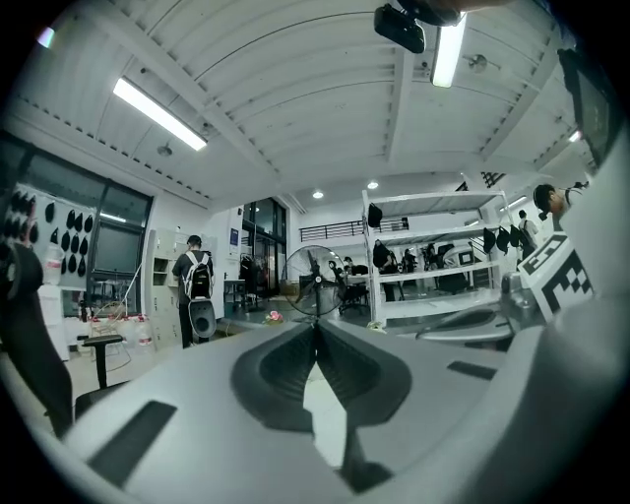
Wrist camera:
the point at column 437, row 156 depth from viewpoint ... 184 centimeters
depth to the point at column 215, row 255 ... 289 centimeters
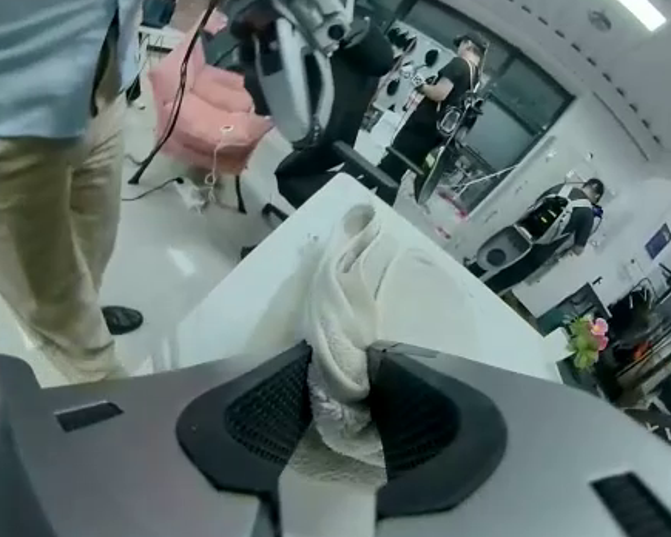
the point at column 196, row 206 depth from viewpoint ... 108 centimeters
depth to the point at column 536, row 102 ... 185 centimeters
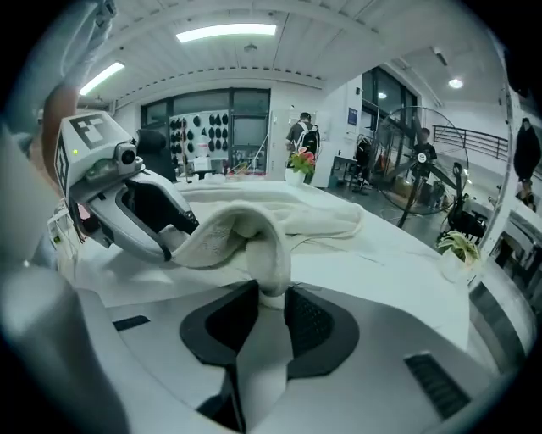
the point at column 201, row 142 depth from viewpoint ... 227 centimeters
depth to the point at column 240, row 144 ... 285 centimeters
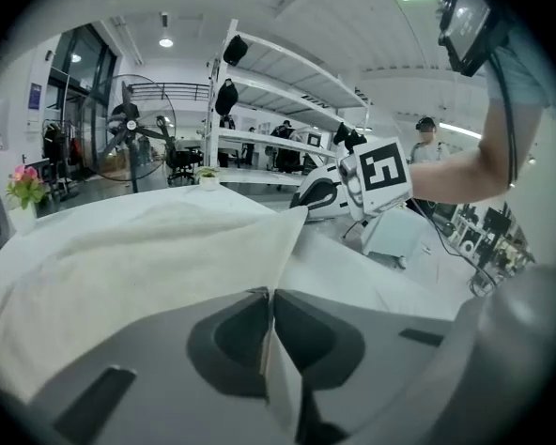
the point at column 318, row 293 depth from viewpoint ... 15 centimeters
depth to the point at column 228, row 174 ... 119 centimeters
